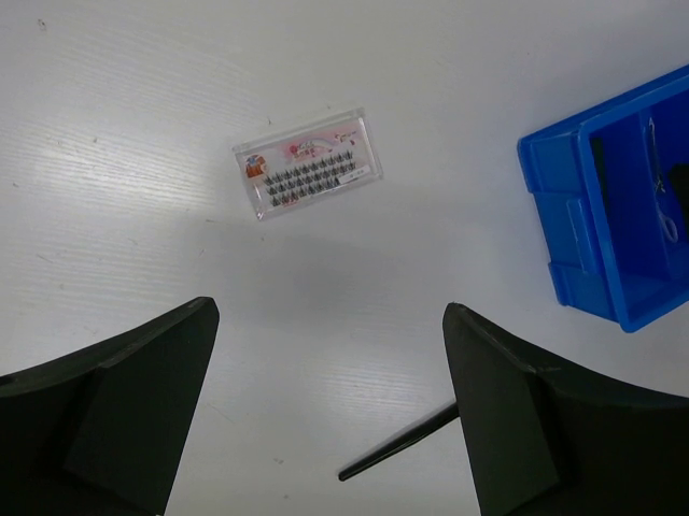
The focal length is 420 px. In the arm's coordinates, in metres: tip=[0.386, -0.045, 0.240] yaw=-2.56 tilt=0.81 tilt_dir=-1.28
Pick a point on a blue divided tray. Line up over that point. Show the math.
Blue divided tray: at (599, 242)
Spot straight below the gripper: (262, 251)
Error right in the image ≈ 0.278 m
Error up in the image ≈ 0.010 m
Image right, in the arm's axes = (cos(yaw), sin(yaw)) = (cos(-2.56), sin(-2.56)) = (-0.836, -0.549)
Image up, in the arm's axes = (-sin(yaw), cos(yaw)) = (0.549, -0.836)
Move = error right · image right + error up · image up = 0.278 · (-0.836, -0.549) + 0.010 · (0.549, -0.836) = (-0.227, -0.161) m
New position = tip + move = (0.386, -0.045) + (-0.227, -0.161) = (0.159, -0.206) m
Distance to move = √((-0.227)² + (-0.161)²) = 0.278 m
Lined up before the move (within 0.02 m)? 0.278 ≥ 0.02, so no
